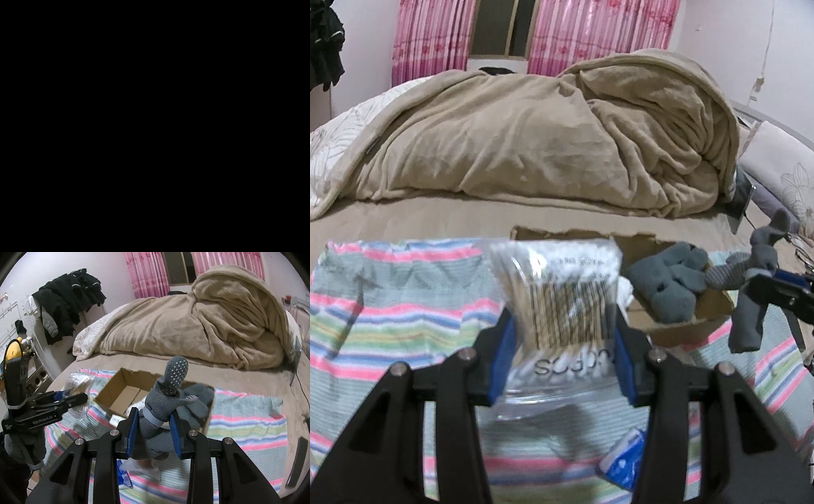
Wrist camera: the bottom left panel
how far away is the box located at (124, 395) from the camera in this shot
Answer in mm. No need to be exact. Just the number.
341

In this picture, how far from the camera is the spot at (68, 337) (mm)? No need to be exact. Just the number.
1425

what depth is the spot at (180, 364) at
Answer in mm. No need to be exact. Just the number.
97

